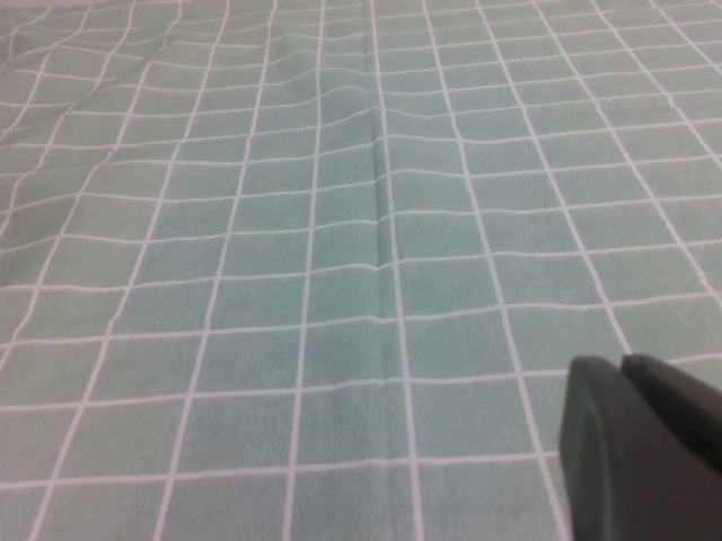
Work out whether pixel column 627, row 262 or pixel column 387, row 203 is the more distant one.
A. pixel column 627, row 262
B. pixel column 387, row 203
Answer: B
How far from the camera would you say pixel column 695, row 292 is?
A. 0.061 m
B. 0.178 m
C. 0.303 m
D. 0.104 m
Answer: C
How far off is pixel column 514, row 517 from whoever took this picture?
A. 0.504 m
B. 0.157 m
C. 0.232 m
D. 0.342 m
Answer: C
What's the camera's distance to pixel column 605, row 71?
A. 0.688 m
B. 0.477 m
Answer: B
What's the depth to pixel column 267, row 148?
A. 0.450 m
B. 0.235 m
Answer: A
Find the distance between pixel column 205, row 20 and the camera.
A. 0.622 m
B. 0.368 m
Answer: A
